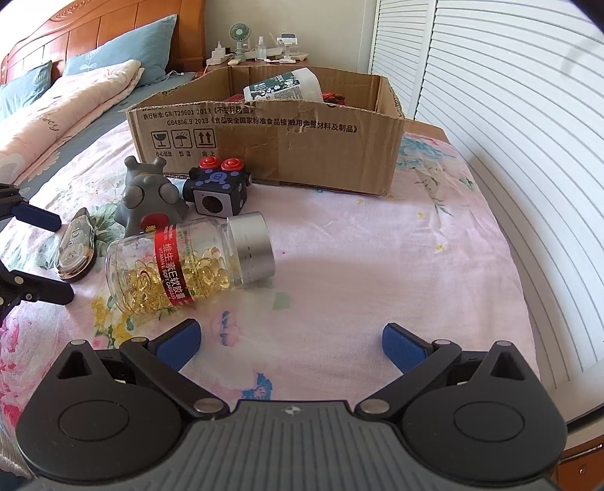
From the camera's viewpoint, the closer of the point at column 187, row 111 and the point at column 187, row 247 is the point at column 187, row 247.
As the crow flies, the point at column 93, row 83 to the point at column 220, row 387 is 1.193 meters.
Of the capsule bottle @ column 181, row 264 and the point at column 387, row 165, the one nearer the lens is the capsule bottle @ column 181, row 264.
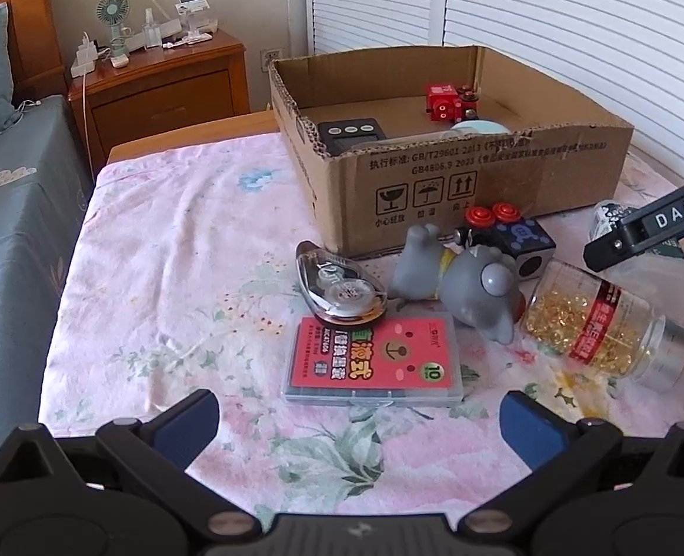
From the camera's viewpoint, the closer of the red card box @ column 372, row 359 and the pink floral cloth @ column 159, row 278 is the red card box.
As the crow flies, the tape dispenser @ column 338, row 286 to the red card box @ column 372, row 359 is 0.045 meters.
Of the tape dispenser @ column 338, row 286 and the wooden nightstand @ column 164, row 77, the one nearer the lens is the tape dispenser.
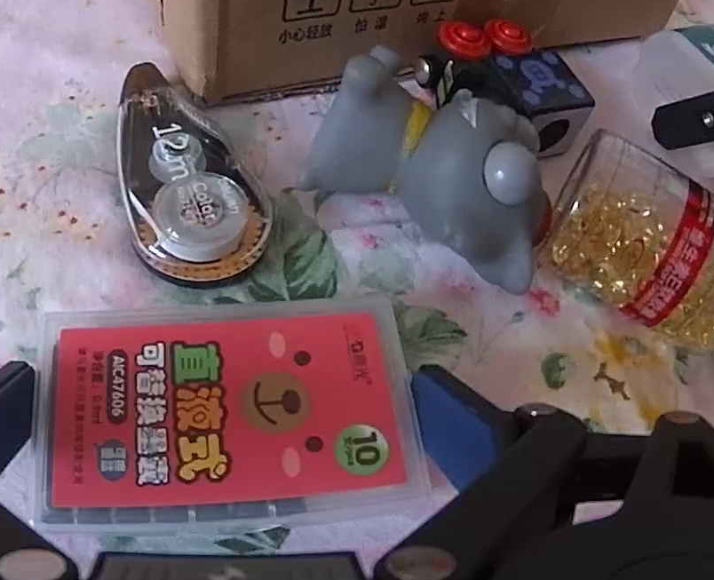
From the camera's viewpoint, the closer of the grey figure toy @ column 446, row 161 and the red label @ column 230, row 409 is the red label.
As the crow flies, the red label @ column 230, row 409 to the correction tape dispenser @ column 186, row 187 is 0.070 meters.
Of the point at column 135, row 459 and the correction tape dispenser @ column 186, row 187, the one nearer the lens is the point at column 135, row 459.
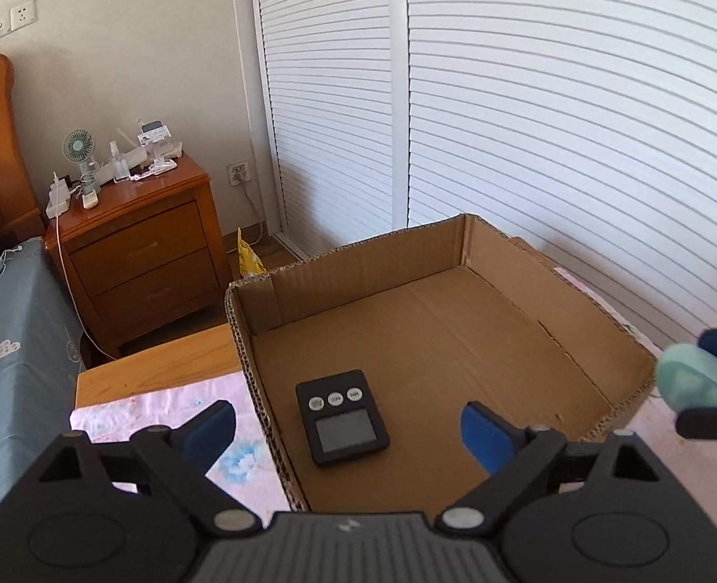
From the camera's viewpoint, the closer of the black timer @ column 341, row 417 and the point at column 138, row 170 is the black timer @ column 341, row 417.
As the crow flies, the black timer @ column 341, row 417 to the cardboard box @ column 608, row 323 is 0.212 meters.
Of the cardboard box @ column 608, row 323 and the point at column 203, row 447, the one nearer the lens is the point at column 203, row 447.
